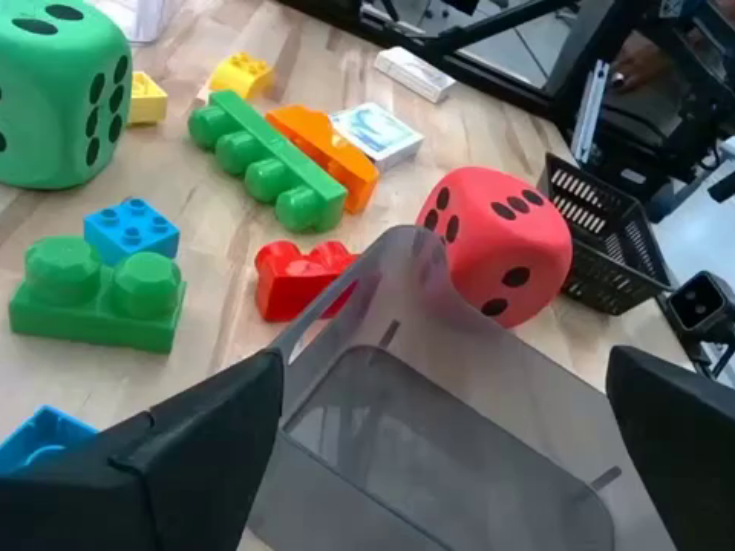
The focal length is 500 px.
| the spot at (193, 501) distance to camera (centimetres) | 7.1 |
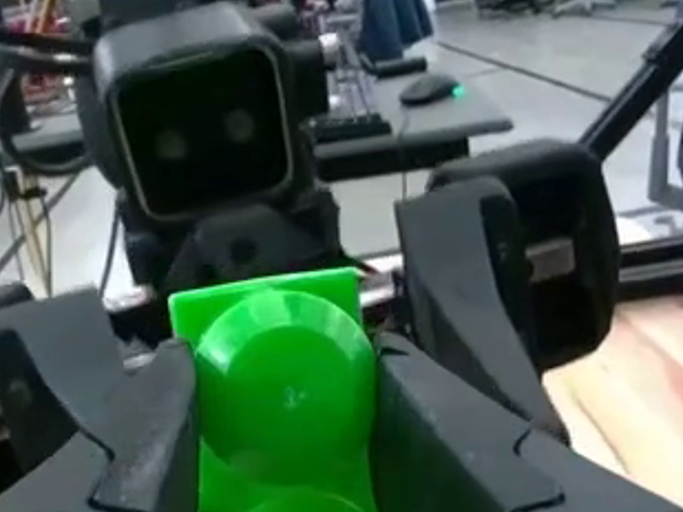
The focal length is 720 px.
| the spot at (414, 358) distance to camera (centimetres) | 9.9 |
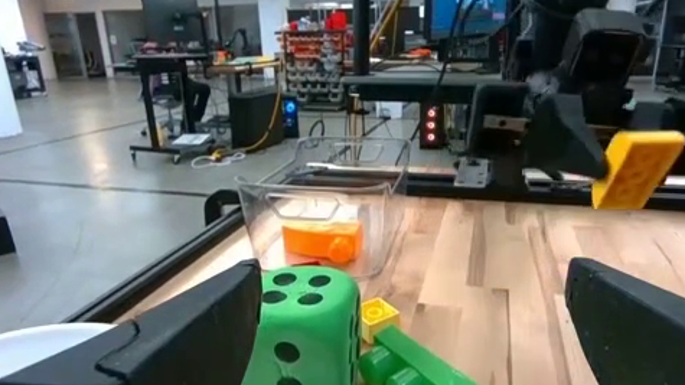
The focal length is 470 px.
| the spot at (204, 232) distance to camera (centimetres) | 61.5 |
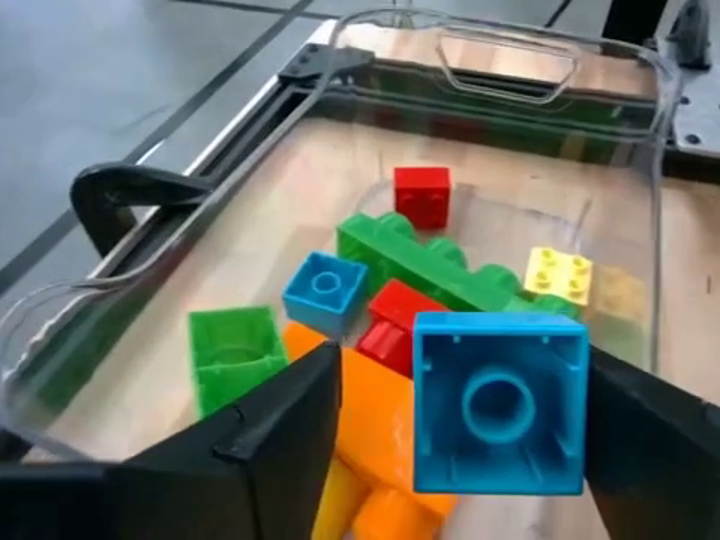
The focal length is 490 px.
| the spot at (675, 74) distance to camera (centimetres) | 35.4 |
